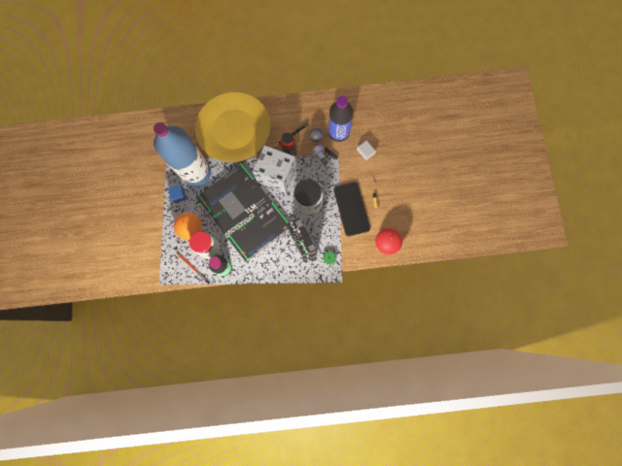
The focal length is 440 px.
[request] In terms of distance from the camera, does the phone at (352, 209) exceed the bottle at (181, 154)?
[reply] yep
[request] depth from camera for point (259, 84)
Roughly is fine. Reply in plain English.
[reply] By my estimate, point (259, 84) is 2.1 m from the camera.
[request] Would you say the jar at (204, 245) lies more than 0.56 m from where the camera is?
[reply] yep
[request] camera to the box at (275, 169) distance pls
Roughly is fine. Reply in plain English.
[reply] From the lens, the box at (275, 169) is about 1.2 m away.
[request] Estimate depth: point (221, 226). Roughly is fine. Reply in plain English.
[reply] Point (221, 226) sits 1.3 m from the camera.
[request] distance from camera to point (242, 102)? Roughly is fine. Reply in plain English.
[reply] The scene depth at point (242, 102) is 1.4 m.
[request] How far away from the viewer does point (192, 223) sit? Roughly is fine. Reply in plain English.
[reply] Along the camera's viewing axis, point (192, 223) is 1.2 m out.
